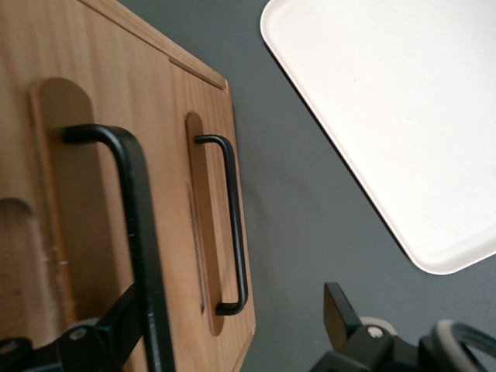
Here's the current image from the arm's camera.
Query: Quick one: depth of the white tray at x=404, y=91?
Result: 35 cm
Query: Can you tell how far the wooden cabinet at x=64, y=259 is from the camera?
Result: 11 cm
